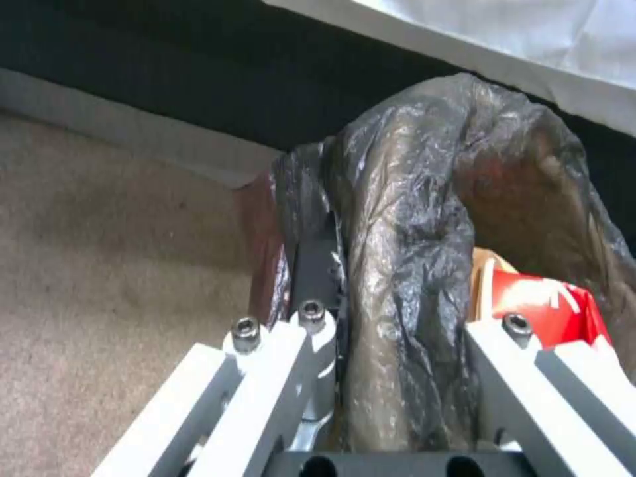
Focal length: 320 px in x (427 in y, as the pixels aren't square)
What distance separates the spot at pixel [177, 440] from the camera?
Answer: 6.9 centimeters.
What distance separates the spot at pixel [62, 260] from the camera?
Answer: 43.3 centimeters.
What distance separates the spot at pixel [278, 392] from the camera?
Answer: 7.5 centimeters.
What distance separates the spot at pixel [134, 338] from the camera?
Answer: 42.0 centimeters.
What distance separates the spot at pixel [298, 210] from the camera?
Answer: 14.7 centimeters.
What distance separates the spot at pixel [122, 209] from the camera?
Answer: 48.5 centimeters.
